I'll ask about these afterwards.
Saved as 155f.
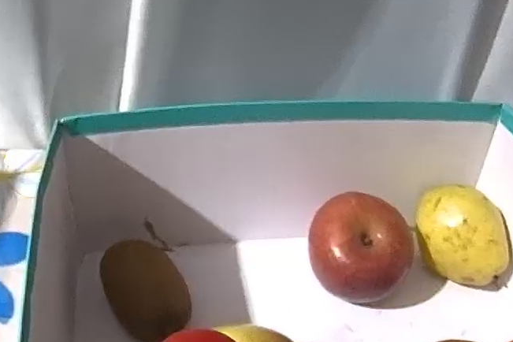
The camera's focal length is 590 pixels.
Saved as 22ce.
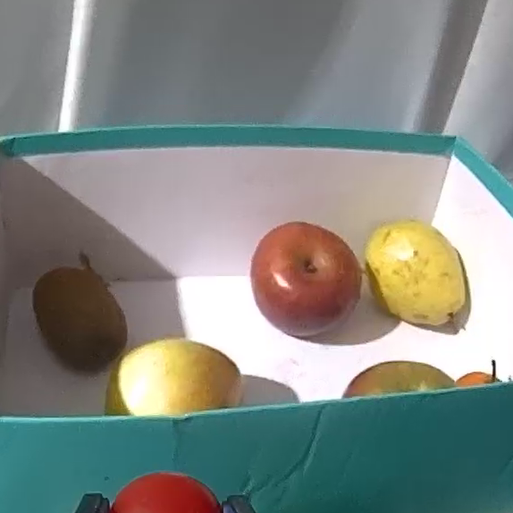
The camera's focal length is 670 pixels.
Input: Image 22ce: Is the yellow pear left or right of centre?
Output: Left
